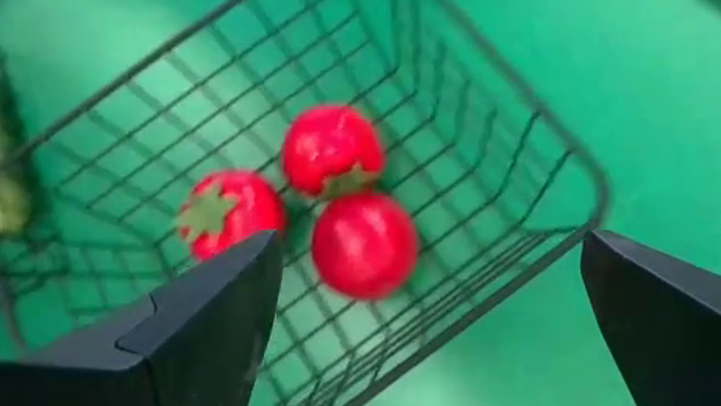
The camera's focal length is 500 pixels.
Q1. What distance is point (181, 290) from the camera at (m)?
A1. 0.076 meters

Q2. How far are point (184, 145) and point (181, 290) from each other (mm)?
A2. 372 millimeters

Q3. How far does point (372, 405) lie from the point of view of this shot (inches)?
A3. 13.5 inches

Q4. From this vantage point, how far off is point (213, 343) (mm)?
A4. 74 millimeters

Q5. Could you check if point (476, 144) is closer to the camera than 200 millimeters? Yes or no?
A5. no

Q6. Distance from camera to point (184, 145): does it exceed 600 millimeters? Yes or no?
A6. no

